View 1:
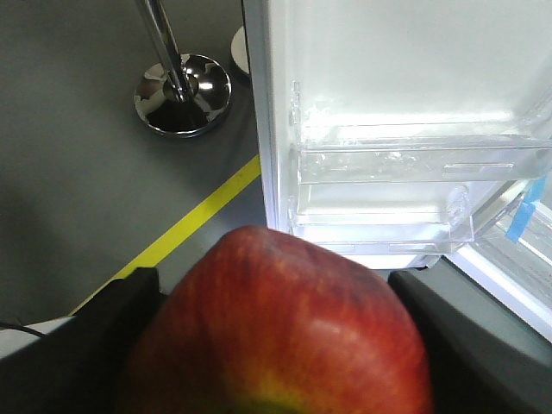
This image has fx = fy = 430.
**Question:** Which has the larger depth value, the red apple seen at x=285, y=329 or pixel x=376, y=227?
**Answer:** Pixel x=376, y=227.

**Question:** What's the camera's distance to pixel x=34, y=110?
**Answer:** Roughly 1399 mm.

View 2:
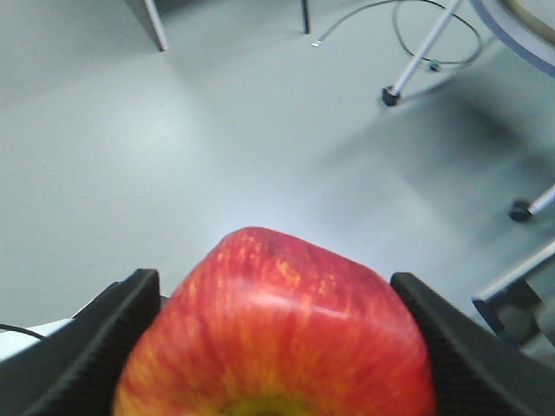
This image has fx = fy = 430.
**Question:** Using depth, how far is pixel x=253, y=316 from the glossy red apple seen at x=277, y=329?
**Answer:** Roughly 5 mm.

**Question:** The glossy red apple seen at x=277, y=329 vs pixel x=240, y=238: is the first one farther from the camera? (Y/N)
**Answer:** N.

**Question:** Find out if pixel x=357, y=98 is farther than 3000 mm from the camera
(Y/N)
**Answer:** N.

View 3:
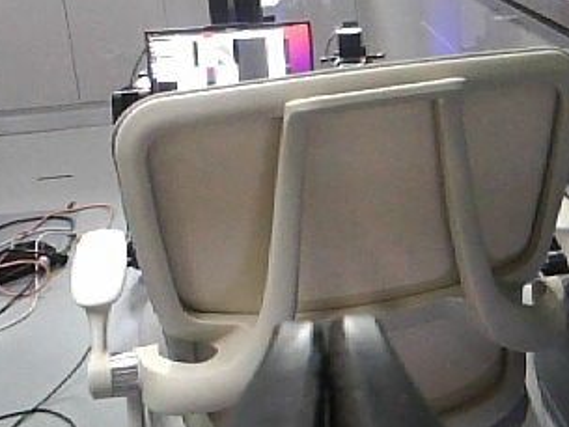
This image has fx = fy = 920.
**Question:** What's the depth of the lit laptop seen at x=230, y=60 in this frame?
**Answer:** Roughly 2025 mm.

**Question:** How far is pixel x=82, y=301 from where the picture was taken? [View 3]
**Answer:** Roughly 987 mm.

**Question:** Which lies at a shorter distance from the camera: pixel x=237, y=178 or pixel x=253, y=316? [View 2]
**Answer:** Pixel x=253, y=316.

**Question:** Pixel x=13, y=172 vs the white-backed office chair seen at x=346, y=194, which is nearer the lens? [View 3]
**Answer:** The white-backed office chair seen at x=346, y=194.

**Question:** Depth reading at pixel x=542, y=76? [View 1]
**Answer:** Roughly 441 mm.

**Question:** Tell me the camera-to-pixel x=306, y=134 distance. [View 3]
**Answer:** Roughly 774 mm.

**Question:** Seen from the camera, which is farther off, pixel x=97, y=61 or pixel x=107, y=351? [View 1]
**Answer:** Pixel x=97, y=61.

